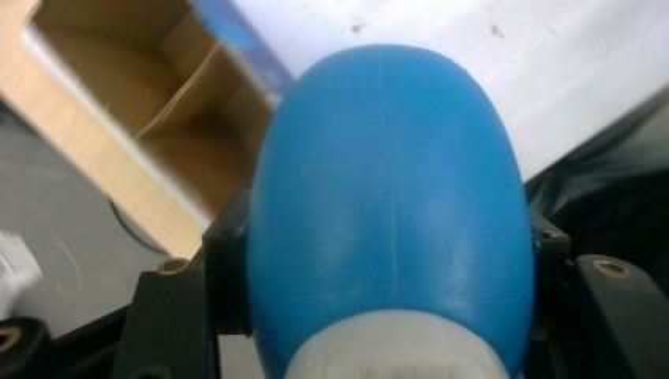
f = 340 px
How far apart are the point at <261, 56> and the blue bottle at <390, 206> in real space, point to point? Use m. Roughly is fine. Just the number.
0.29

Find the depth of the blue bottle at <390, 206>. Use m. Roughly is fine. Just the number.
0.07

Checking: how far is the point at <478, 111> from my camera right now? Use m. Roughly is fine. Just the number.
0.08

